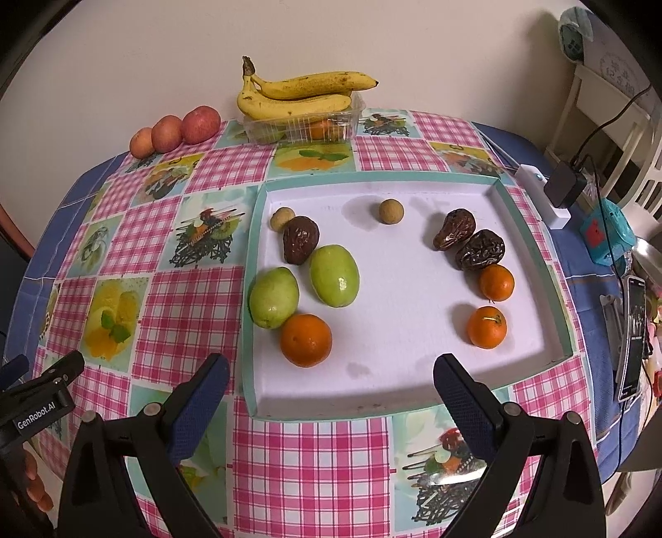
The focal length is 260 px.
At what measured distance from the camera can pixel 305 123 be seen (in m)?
0.308

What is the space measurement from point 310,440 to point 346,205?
0.768 ft

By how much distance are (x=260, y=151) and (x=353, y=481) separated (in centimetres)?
42.7

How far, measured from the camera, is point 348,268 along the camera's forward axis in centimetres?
19.6

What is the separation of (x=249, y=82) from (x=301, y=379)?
41.5 cm

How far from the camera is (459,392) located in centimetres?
7.8

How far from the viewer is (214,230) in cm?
27.3

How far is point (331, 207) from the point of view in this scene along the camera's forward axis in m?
0.271

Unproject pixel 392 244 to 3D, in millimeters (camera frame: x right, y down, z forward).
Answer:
(62, -40, 246)

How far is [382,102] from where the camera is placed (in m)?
0.405

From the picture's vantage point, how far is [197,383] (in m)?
0.078

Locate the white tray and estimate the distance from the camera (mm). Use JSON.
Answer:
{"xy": [414, 290], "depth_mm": 222}

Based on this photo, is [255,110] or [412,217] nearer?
[412,217]

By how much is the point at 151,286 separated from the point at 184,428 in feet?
0.798

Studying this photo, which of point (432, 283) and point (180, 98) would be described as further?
point (180, 98)

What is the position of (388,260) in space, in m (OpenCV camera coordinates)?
(0.056, -0.023, 0.237)

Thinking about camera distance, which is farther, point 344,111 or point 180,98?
point 180,98

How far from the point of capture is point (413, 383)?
0.609 ft
